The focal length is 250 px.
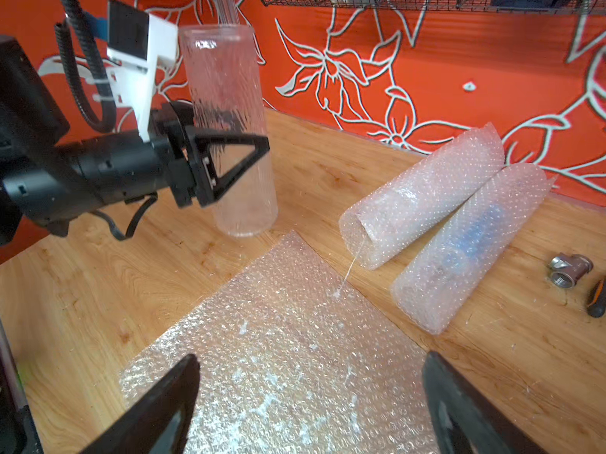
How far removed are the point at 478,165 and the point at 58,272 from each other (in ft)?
2.465

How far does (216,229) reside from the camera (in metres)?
0.491

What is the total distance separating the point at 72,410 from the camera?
0.324 m

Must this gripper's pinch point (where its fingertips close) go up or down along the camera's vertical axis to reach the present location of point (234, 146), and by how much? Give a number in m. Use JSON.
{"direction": "up", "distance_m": 0.126}

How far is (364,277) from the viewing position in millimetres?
391

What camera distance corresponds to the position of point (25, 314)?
42.1 cm

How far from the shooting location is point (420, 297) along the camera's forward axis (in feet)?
1.000

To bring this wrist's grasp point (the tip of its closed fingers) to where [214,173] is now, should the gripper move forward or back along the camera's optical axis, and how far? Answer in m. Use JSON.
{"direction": "forward", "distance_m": 0.146}

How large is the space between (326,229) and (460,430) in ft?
1.265

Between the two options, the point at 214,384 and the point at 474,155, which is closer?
the point at 214,384

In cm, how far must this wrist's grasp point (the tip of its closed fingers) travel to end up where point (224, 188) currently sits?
18.9

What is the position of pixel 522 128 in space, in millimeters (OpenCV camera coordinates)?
(413, -173, 458)

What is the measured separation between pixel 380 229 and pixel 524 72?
1.216 ft

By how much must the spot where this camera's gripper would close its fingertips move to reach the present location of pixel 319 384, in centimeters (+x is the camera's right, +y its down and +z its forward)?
(1.5, 12.6, 21.0)

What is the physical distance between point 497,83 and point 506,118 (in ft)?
0.208

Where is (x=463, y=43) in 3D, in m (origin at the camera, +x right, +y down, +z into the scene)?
(0.292, -0.312, 0.444)

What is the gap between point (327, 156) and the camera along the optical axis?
60.0cm

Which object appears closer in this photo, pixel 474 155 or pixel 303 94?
pixel 474 155

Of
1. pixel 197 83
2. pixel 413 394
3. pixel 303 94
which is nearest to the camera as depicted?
pixel 197 83

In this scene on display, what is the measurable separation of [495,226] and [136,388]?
0.517 meters

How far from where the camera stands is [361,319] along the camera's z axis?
35.0 centimetres

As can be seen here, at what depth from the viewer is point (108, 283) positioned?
44.1cm

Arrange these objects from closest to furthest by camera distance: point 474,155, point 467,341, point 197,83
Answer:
point 197,83 < point 467,341 < point 474,155

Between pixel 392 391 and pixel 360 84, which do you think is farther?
pixel 360 84

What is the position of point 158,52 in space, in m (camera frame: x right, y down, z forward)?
(-0.116, -0.132, 0.207)

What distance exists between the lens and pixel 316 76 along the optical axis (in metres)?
0.670

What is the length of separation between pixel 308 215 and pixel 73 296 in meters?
0.409
